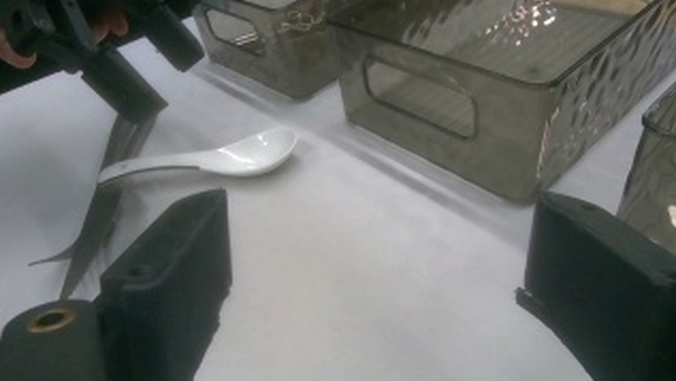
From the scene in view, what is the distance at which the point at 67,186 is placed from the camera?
0.333m

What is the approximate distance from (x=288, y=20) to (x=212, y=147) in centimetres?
10.8

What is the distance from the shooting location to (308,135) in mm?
335

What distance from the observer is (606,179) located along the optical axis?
258mm

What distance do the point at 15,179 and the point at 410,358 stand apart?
323mm

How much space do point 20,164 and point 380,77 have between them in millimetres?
292

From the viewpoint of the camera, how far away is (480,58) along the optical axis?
1.226 feet

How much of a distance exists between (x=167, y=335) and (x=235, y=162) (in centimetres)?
24.7

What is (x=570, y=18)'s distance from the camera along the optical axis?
0.404 metres

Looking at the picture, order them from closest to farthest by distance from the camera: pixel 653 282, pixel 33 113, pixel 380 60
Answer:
1. pixel 653 282
2. pixel 380 60
3. pixel 33 113

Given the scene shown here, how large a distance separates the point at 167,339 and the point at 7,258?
28.1cm

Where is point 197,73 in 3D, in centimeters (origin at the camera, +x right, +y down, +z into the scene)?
(-13.3, -11.1, 43.6)

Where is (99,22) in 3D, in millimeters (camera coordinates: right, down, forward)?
(-148, -104, 284)

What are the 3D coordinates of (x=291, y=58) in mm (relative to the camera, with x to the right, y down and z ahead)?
(-35, -99, 346)

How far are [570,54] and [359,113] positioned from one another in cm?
17.9

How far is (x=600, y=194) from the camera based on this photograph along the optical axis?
25.1 centimetres

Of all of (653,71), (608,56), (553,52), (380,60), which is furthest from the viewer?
(553,52)

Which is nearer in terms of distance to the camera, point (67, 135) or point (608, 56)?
point (608, 56)

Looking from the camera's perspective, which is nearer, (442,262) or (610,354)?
(610,354)

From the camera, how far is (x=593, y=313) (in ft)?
0.260

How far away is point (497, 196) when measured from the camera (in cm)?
26.1

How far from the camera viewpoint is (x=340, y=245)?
0.253 meters

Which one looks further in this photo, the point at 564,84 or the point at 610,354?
the point at 564,84
